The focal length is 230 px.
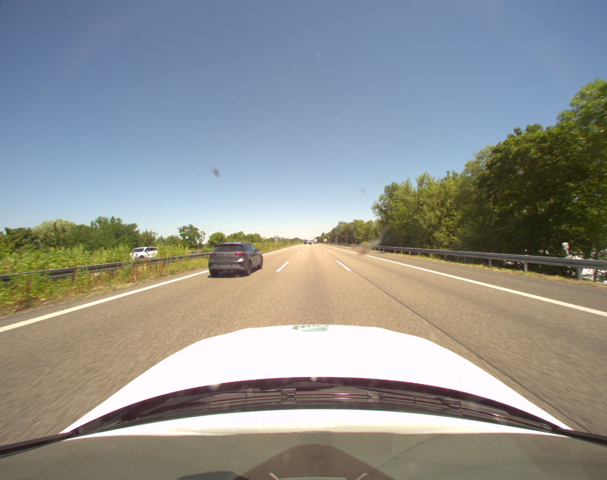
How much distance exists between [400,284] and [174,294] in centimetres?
732

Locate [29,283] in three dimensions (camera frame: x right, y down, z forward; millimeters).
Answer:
(-6950, 1093, 5668)

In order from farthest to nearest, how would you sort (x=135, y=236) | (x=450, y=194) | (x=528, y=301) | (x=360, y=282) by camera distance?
(x=135, y=236) > (x=450, y=194) > (x=360, y=282) > (x=528, y=301)

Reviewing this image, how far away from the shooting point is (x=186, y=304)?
18.8ft

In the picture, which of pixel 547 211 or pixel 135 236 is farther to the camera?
pixel 135 236

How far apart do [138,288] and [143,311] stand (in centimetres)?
334

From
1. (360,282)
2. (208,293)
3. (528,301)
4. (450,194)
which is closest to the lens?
(528,301)

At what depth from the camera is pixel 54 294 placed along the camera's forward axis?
6433 mm

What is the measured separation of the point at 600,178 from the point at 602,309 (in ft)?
36.3

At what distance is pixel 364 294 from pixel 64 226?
5022cm

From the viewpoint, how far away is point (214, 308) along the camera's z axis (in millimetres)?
5306

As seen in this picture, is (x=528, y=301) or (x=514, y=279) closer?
(x=528, y=301)

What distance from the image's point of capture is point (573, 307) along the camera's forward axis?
16.4 ft

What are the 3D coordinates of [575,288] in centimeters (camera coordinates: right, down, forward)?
(815, 148, 692)

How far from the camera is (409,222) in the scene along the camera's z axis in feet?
102

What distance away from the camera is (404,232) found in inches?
1266

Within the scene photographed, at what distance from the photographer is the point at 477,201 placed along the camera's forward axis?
51.8 feet

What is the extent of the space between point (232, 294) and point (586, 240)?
17.1 meters

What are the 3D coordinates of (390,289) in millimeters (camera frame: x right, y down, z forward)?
(2571, 1565, 7050)

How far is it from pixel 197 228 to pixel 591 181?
6722 cm

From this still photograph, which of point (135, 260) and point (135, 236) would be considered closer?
point (135, 260)

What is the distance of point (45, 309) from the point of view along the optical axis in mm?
5434

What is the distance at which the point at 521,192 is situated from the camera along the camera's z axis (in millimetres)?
12937
